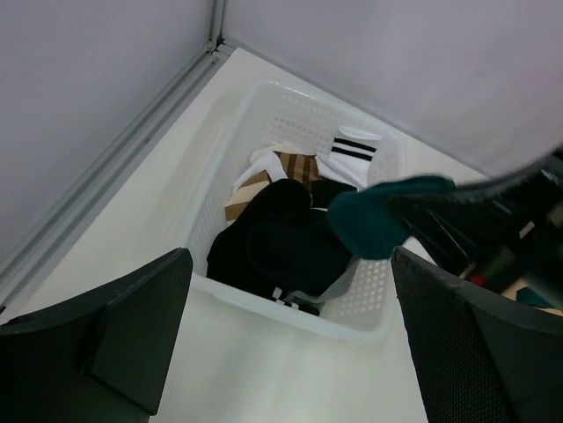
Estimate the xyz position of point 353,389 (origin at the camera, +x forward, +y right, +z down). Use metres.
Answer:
(0.445, 0.088, 0.232)

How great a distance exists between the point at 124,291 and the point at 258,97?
0.464 metres

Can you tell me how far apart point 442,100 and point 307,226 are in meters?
0.413

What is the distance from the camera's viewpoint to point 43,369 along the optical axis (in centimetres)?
6.3

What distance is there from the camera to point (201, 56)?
0.699 meters

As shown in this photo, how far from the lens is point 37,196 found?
0.443 metres

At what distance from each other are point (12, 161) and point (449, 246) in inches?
17.76

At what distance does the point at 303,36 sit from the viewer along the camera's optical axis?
673mm

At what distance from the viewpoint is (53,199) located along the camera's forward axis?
47.2 centimetres

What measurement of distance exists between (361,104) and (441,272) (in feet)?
2.259

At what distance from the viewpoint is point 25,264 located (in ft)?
1.408

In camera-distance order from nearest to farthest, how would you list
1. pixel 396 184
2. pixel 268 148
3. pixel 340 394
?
1. pixel 396 184
2. pixel 340 394
3. pixel 268 148

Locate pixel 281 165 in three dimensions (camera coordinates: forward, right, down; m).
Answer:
(0.555, -0.007, -0.075)

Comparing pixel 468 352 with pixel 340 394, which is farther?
pixel 340 394

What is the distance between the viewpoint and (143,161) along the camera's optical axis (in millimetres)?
518

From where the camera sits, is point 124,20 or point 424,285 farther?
point 124,20

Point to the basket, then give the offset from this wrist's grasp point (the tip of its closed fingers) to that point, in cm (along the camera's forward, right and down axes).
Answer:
(290, 310), offset (21.7, 0.4, 8.6)

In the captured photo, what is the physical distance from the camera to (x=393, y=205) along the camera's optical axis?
0.265 meters
